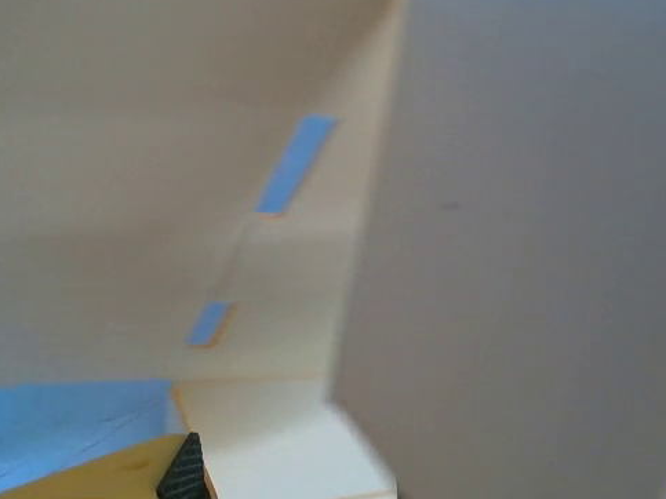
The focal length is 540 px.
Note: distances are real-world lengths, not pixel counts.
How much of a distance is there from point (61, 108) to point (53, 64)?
0.035 ft

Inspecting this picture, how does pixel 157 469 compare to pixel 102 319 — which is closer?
pixel 157 469

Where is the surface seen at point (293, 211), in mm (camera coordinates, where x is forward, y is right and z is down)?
(164, -12, -11)

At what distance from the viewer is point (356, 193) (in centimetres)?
17.2

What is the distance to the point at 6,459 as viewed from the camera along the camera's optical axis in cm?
12.8

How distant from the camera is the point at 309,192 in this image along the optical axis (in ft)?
0.544

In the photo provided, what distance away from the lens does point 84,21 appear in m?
0.130

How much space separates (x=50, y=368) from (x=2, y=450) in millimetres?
22

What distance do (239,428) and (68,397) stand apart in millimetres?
46

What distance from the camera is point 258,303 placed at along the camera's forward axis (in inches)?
6.23

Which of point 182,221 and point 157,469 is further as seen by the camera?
point 182,221

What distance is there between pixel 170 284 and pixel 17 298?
39 mm

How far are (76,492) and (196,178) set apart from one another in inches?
3.80

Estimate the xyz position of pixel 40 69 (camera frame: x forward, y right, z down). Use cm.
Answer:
(12.8, -7.2, -4.4)

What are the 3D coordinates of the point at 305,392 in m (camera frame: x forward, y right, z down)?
(0.159, -0.008, 0.042)

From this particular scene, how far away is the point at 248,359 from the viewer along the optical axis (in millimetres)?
156

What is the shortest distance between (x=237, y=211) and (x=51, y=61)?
0.061 m

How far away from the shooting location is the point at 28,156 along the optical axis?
0.130 meters

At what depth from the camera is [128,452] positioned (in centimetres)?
7.9

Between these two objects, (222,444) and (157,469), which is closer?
(157,469)

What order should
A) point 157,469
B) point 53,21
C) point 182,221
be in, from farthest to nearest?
point 182,221 → point 53,21 → point 157,469

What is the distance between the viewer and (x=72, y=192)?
5.31 inches

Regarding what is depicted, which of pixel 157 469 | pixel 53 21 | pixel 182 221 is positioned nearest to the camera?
pixel 157 469
